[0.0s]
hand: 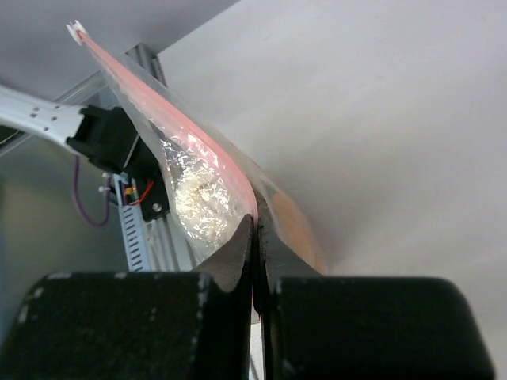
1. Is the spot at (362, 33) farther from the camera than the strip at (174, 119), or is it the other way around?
The spot at (362, 33) is further away.
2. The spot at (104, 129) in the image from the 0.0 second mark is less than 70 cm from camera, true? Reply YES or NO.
YES.
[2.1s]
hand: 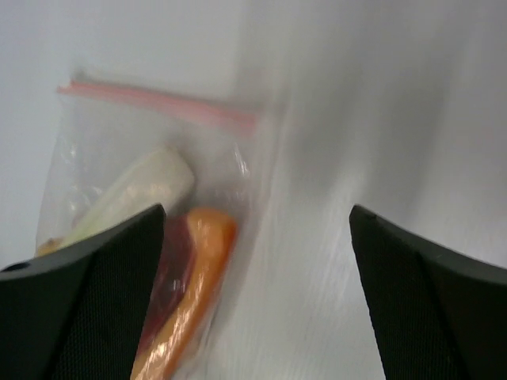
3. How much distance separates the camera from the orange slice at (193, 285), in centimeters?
It's 23.2 cm away.
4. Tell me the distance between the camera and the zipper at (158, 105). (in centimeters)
The camera is 29.3 cm from the zipper at (158, 105).
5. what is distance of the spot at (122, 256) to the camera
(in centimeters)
It's 10.7 cm away.
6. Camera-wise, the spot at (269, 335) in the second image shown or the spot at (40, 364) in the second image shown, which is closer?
I'd say the spot at (40, 364) in the second image shown.
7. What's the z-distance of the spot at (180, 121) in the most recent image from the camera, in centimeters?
Close to 28.3 cm.
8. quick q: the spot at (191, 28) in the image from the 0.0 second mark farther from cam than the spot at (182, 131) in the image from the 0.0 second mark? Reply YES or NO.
YES.
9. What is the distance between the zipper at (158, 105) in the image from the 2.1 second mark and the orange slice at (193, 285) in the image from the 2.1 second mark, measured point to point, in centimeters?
Just about 17.1 cm.
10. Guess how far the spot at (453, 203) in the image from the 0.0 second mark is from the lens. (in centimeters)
That's 36.4 cm.
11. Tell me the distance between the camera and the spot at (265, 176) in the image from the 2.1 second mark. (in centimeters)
It's roughly 25.1 cm from the lens.
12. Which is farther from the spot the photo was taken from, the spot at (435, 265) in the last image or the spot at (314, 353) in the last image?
The spot at (314, 353) in the last image is further away.
